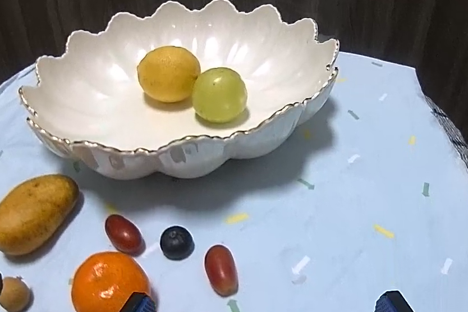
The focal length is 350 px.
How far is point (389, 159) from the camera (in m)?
0.277
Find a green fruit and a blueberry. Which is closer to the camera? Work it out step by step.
Green fruit: at (220, 94), depth ≈ 27.5 cm
Blueberry: at (177, 242), depth ≈ 20.9 cm
Comparison: 20.9 < 27.5
Closer to the camera: blueberry
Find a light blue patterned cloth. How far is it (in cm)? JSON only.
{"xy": [372, 209], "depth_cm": 24.0}
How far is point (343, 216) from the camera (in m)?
0.236
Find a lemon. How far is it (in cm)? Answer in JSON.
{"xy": [168, 74], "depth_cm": 28.6}
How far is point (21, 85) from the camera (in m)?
0.362
